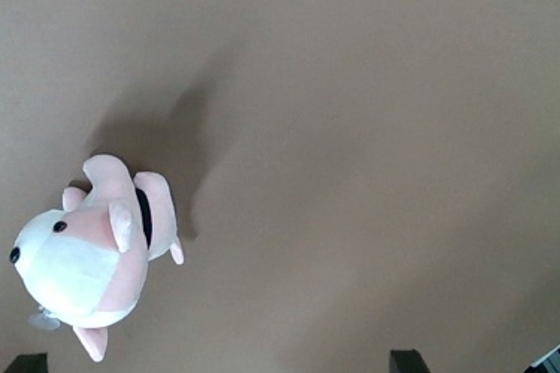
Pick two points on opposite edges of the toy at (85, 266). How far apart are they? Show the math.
True size ≈ 17.5 cm
Opposite edges: (43, 315), (164, 178)
Apparent size = √((164 − 43)² + (315 − 178)²) = 183 px
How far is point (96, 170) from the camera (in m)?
0.559
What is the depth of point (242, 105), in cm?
57.5
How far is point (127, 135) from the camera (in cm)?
57.5
